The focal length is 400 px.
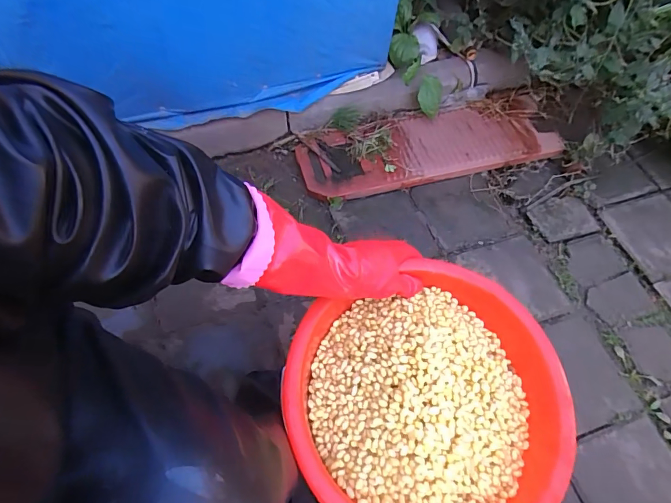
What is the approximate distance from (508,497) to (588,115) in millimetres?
979

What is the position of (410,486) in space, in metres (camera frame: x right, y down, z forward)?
(0.079, 0.249, 0.429)

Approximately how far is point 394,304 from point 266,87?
0.614 metres

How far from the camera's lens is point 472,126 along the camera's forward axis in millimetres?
1027

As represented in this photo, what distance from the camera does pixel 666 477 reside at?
685 mm

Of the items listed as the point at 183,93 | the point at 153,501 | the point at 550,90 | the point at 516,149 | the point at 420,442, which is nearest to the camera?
the point at 153,501

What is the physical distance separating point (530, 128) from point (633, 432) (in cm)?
70.9

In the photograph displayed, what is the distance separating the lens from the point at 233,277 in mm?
394

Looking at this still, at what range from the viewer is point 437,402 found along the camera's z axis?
0.445 meters

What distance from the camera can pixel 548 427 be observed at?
478 millimetres

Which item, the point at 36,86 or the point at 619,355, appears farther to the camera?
the point at 619,355

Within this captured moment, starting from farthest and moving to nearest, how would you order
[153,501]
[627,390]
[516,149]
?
[516,149]
[627,390]
[153,501]

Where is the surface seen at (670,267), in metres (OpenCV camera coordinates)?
(0.729, 0.035, 0.897)

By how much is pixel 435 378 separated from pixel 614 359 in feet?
1.795

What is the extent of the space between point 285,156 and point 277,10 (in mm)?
311

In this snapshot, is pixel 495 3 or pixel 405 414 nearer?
pixel 405 414

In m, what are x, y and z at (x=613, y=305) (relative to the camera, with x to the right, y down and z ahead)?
(0.570, 0.111, 0.842)

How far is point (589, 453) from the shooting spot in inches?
27.56

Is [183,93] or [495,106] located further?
[495,106]

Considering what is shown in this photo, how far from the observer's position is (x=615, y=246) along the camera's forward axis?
36.25 inches

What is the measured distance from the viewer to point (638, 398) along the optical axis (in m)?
0.752

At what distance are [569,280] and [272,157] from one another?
2.389 feet

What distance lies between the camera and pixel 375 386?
47.2 cm
